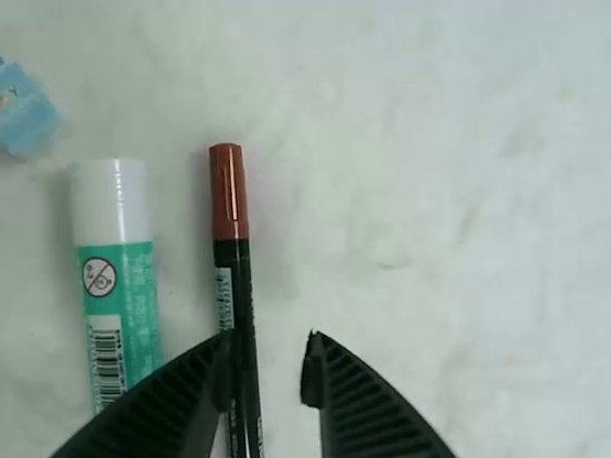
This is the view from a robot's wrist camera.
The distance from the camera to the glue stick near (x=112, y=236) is 0.126 m.
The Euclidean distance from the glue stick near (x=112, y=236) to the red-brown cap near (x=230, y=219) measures 0.031 m.
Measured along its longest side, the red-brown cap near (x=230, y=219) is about 0.026 m.
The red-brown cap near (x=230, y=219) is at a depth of 0.137 m.
